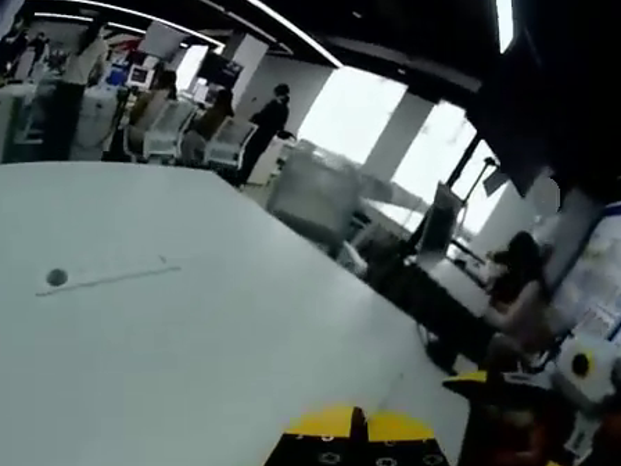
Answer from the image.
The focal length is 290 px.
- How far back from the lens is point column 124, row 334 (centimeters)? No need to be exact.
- In this image, the depth of point column 124, row 334 is roughly 31cm.
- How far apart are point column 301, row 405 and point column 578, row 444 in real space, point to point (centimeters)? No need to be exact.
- The distance from point column 301, row 405 to point column 578, row 444 is 33cm.
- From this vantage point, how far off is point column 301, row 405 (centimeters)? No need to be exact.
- Along the camera's viewing axis, point column 301, row 405 is 34cm out.
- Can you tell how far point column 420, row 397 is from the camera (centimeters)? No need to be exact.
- In this image, the depth of point column 420, row 397 is roughly 43cm.
